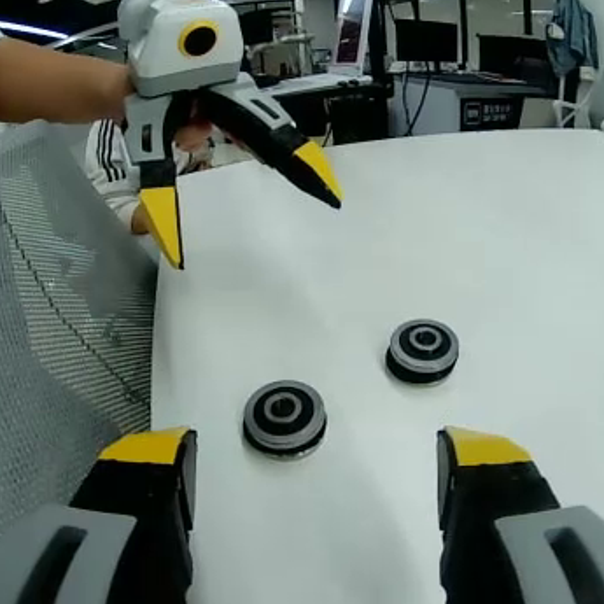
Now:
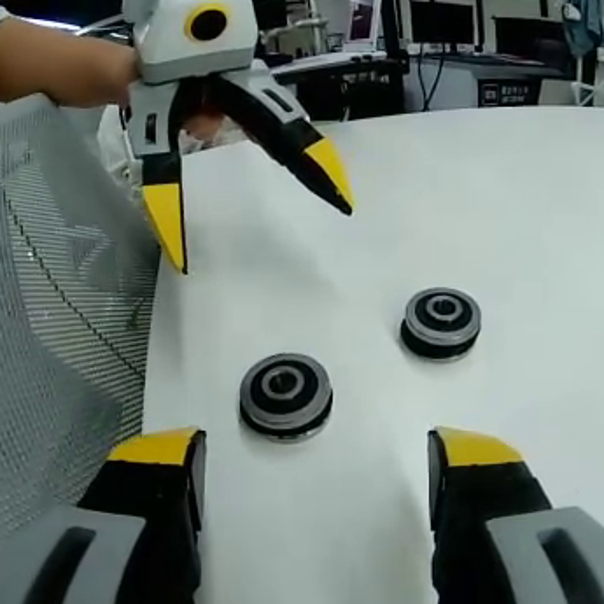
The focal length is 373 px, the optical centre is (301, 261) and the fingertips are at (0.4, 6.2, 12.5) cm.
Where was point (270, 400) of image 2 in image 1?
[271, 422]
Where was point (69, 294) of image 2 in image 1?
[73, 322]
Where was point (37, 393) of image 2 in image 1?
[47, 420]
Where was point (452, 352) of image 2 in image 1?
[433, 378]
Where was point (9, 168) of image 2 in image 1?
[11, 196]
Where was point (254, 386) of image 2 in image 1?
[257, 409]
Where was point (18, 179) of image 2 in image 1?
[20, 207]
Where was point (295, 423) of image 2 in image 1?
[294, 444]
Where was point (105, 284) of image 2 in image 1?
[107, 313]
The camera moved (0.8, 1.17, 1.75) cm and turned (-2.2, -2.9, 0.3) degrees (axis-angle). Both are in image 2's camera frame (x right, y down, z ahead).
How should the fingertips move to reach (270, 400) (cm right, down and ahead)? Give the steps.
In image 1: (271, 422)
Lens distortion: small
Corrected for the turn = (271, 422) rotated by (2.2, 2.9, -0.3) degrees = (291, 405)
Shift in x = 291 − 270 = 21 px
Pixels from centre = 291 − 301 = -10 px
Depth = (focal length × move right − pixels from centre × move ahead) ÷ shift = (373 × 0.8 − (-10) × 1.75) ÷ 21 = (298.4 − (-17.5)) ÷ 21 = 315.9 ÷ 21 = 15.0 cm
Right of the camera ≈ -1.3 cm
Down from the camera ≈ 5.9 cm
From the fingertips = (right, down, depth) − fingertips = (-1.3, 5.9, 15.0) − (0.4, 6.2, 12.5) = (-1.7, -0.3, 2.5) cm
Would closing now pinch that exact spot? no
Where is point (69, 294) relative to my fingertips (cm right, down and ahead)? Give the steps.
In image 1: (73, 322)
Lens distortion: large, but it mostly cancels out here
Corrected for the turn = (73, 322) rotated by (2.2, 2.9, -0.3) degrees = (100, 307)
Shift in x = 100 − 69 = 31 px
Pixels from centre = 100 − 301 = -201 px
Depth = (focal length × move right − pixels from centre × move ahead) ÷ shift = (373 × 0.8 − (-201) × 1.75) ÷ 31 = (298.4 − (-351.75)) ÷ 31 = 650.15 ÷ 31 = 21.0 cm
Right of the camera ≈ -15.3 cm
Down from the camera ≈ 2.2 cm
From the fingertips = (right, down, depth) − fingertips = (-15.3, 2.2, 21.0) − (0.4, 6.2, 12.5) = (-15.7, -4.0, 8.5) cm
Would closing now pinch that exact spot? no
